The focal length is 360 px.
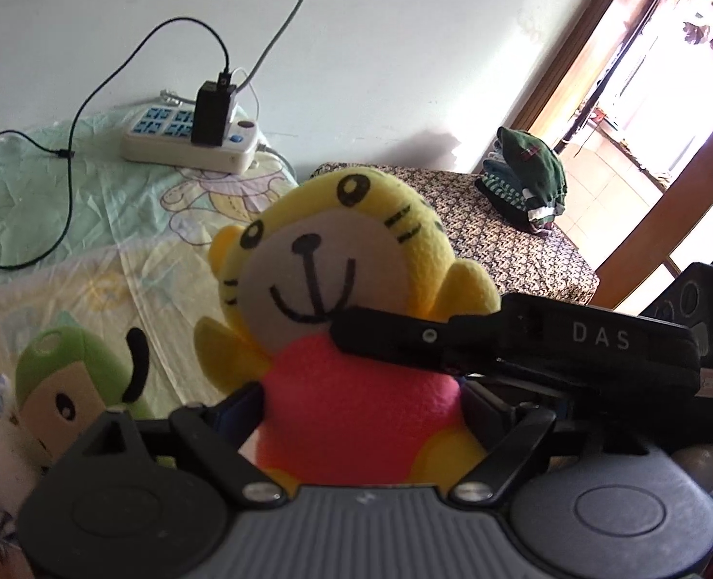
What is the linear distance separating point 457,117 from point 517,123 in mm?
312

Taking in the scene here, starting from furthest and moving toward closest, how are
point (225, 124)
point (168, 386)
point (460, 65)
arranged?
point (460, 65) > point (225, 124) > point (168, 386)

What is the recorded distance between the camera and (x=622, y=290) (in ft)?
3.220

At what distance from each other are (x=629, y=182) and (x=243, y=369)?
232.3 cm

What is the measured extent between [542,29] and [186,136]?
983 millimetres

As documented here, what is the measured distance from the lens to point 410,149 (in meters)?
0.881

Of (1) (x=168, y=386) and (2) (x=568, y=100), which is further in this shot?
(2) (x=568, y=100)

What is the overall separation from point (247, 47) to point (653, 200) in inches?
85.69

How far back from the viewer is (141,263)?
0.264 m

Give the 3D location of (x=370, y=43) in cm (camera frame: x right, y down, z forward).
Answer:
(2.1, -46.2, 56.0)

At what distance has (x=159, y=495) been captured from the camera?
2.10 inches

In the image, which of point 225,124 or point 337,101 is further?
point 337,101

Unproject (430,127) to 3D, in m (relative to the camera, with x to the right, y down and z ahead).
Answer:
(0.187, -0.420, 0.850)

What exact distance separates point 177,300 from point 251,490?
0.233 metres

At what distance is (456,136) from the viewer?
3.079 ft

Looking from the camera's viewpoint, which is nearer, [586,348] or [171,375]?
[586,348]

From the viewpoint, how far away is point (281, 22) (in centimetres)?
44.4

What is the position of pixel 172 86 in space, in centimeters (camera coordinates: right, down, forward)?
(-28.0, -30.8, 43.0)

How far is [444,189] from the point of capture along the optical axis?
2.738 feet

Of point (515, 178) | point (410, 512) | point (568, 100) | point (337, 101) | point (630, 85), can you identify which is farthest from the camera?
point (630, 85)

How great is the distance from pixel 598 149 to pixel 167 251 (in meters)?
2.318

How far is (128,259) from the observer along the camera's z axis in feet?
0.853

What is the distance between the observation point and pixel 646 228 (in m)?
0.882
